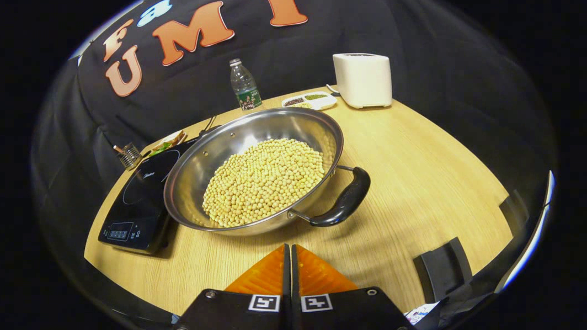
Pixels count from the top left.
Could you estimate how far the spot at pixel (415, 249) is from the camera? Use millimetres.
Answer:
approximately 143 mm
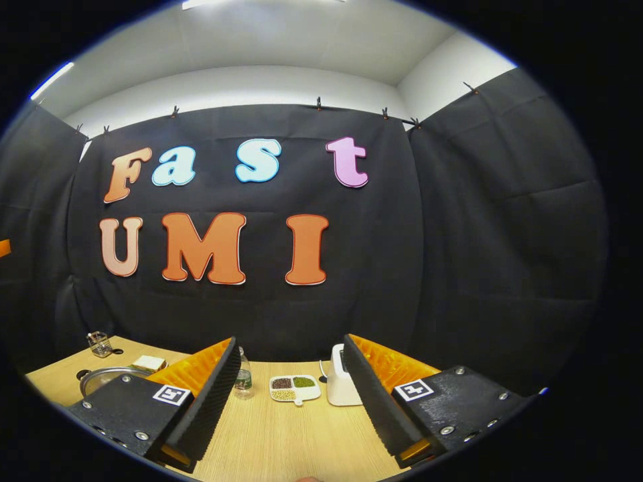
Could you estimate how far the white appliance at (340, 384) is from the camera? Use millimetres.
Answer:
approximately 415 mm
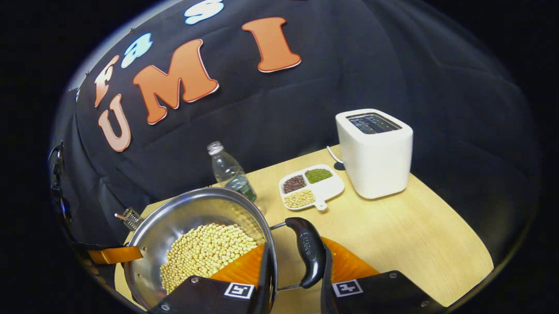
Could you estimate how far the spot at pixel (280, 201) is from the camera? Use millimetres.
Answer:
approximately 413 mm
